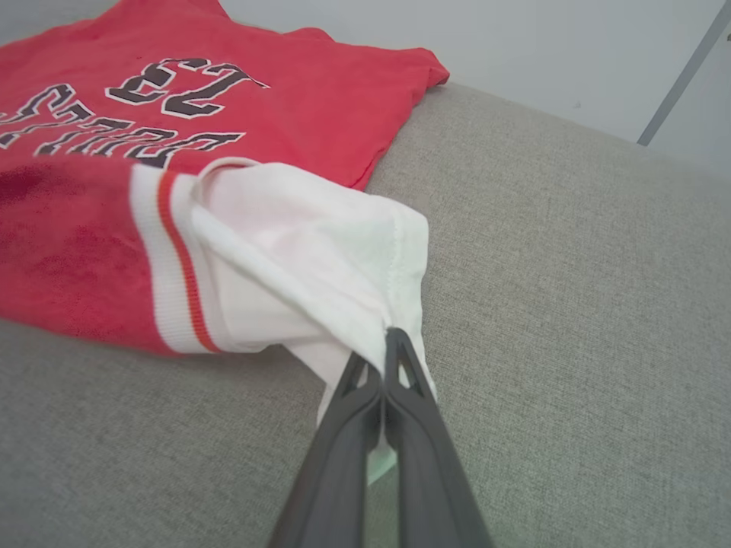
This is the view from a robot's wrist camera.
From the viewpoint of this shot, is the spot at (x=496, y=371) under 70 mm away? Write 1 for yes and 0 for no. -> 0
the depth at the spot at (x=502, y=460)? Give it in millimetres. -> 144 mm
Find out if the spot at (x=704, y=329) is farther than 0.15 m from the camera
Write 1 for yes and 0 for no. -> 1
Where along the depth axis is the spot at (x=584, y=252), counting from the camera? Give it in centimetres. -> 22.1 cm
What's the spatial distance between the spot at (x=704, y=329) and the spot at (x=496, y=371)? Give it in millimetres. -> 131 mm
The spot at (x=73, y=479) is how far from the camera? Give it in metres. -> 0.133 m
